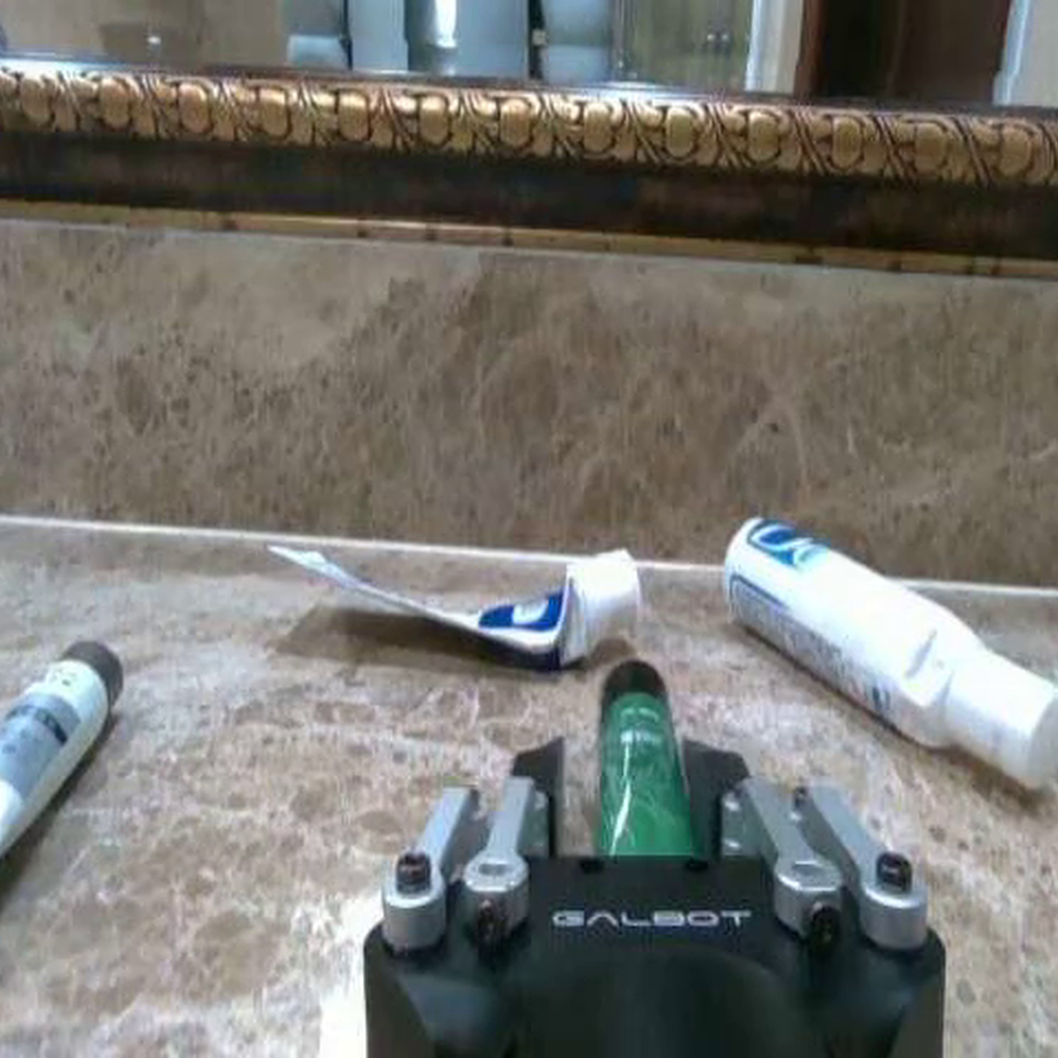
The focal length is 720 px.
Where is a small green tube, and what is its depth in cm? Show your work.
Location: (640, 776)
Edge pixels: (600, 759), (682, 759)
Span in pixels = 682 - 600 = 82 px
Actual span ~ 2.4 cm
Depth = focal length * actual span / span in pixels = 720 * 2.4 / 82 = 21.1 cm
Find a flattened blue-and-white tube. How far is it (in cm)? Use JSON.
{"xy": [532, 620], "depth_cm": 29.8}
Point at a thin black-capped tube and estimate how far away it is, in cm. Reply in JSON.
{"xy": [3, 772], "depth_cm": 18.9}
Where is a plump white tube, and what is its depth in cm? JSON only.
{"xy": [887, 649], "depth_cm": 25.5}
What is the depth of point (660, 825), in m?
0.185
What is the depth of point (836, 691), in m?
0.288
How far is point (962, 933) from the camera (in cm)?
19.1
